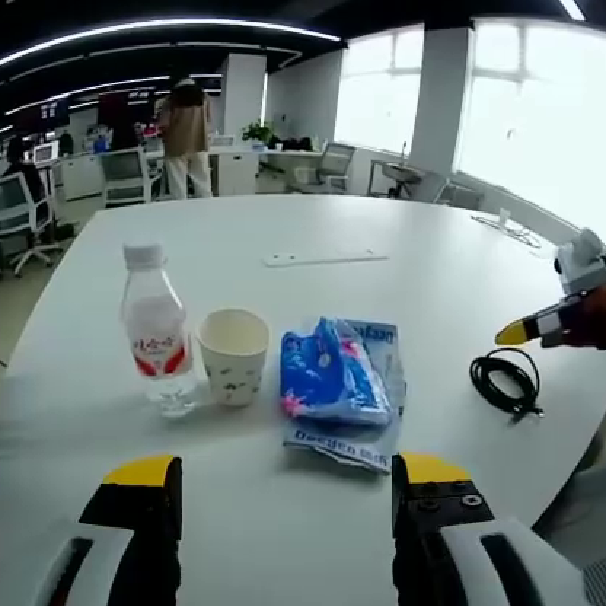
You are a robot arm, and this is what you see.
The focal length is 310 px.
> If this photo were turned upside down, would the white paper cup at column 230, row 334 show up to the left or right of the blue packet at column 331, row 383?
Right
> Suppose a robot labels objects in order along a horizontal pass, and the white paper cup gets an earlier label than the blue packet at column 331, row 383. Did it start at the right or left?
Left
